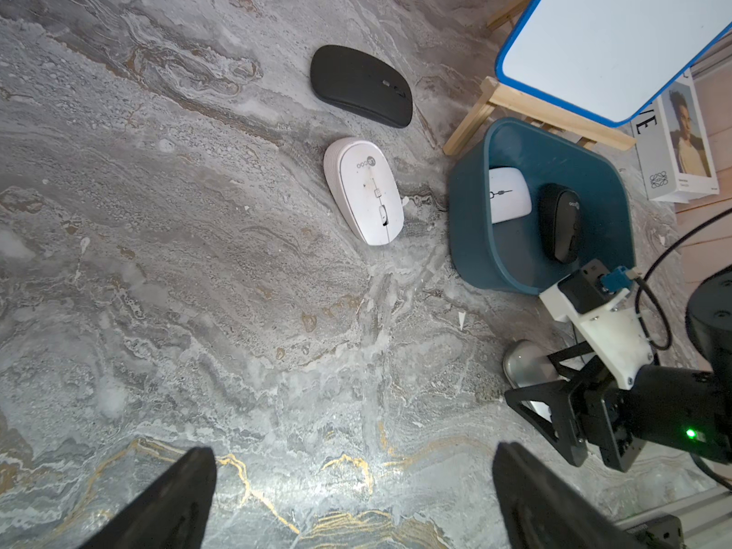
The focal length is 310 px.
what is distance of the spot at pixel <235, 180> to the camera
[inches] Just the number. 9.7
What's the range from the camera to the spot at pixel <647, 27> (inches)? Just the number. 10.8
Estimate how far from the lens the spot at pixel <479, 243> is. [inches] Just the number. 11.1
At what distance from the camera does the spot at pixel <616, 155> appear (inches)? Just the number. 20.8
